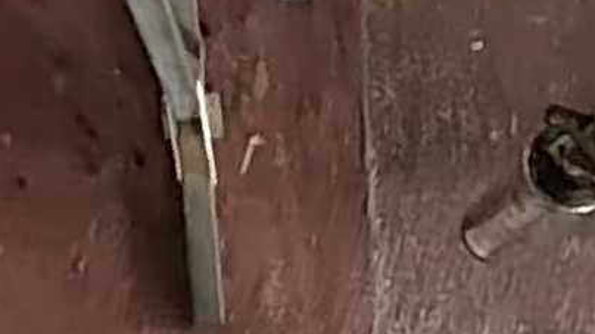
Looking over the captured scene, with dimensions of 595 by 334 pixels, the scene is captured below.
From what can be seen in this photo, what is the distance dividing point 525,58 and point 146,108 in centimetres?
55.6

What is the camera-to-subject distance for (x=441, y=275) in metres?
1.56

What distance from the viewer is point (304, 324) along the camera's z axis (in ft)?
5.10

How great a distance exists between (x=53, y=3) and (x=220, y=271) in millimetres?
473

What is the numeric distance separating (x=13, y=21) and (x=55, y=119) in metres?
0.16

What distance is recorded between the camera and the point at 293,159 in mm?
1602

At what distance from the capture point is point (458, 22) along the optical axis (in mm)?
1659

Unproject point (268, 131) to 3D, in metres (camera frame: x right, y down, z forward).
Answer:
(-0.041, -0.050, 1.610)

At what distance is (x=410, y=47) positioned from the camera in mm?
1648

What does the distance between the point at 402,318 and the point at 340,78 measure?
35.5 cm

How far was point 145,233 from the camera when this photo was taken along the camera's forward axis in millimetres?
1597

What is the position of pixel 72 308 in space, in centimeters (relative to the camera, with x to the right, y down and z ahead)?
(-31.8, 20.0, 160.1)

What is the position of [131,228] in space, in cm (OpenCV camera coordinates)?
(-23.5, 8.8, 160.4)

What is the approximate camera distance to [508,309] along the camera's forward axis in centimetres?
153.9

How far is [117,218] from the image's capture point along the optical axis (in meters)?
1.61

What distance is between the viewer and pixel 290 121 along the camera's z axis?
1613 millimetres
